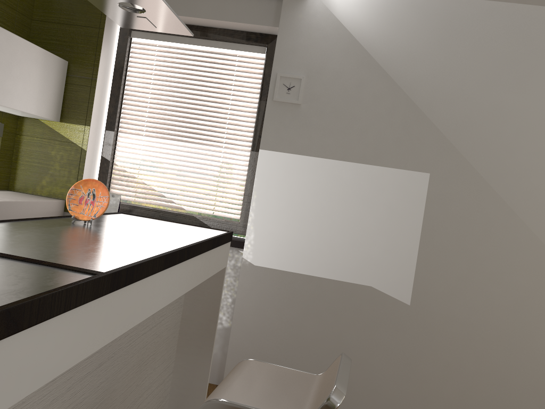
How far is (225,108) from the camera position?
11.2 ft

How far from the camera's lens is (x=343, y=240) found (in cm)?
304

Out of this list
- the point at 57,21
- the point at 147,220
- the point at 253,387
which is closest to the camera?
the point at 253,387

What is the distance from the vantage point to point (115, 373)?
183 cm

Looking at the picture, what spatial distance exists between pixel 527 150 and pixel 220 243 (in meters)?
1.97

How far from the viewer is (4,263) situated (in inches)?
43.5

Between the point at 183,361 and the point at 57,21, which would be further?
the point at 57,21

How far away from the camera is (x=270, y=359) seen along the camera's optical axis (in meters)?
3.11

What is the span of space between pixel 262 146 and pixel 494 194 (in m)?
1.48

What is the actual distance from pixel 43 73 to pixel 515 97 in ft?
9.88

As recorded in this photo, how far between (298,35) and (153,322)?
1.99m

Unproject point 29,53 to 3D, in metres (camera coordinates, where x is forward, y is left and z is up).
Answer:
(2.94, 1.51, 0.94)

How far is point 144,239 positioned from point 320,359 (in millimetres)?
1718

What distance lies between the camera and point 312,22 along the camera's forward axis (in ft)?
9.98

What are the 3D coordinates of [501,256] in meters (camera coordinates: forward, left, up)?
(2.92, -1.41, -0.32)

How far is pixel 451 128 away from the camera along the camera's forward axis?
2.94 meters

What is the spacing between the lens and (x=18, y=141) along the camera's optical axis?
3.42m

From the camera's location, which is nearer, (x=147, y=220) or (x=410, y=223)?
(x=147, y=220)

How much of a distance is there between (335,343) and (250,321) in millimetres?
571

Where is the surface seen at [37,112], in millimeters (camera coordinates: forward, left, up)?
(3106, 1547, 608)

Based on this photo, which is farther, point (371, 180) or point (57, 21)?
point (57, 21)

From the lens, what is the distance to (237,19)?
10.6 feet

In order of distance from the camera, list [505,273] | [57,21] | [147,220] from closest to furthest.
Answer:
[147,220]
[505,273]
[57,21]
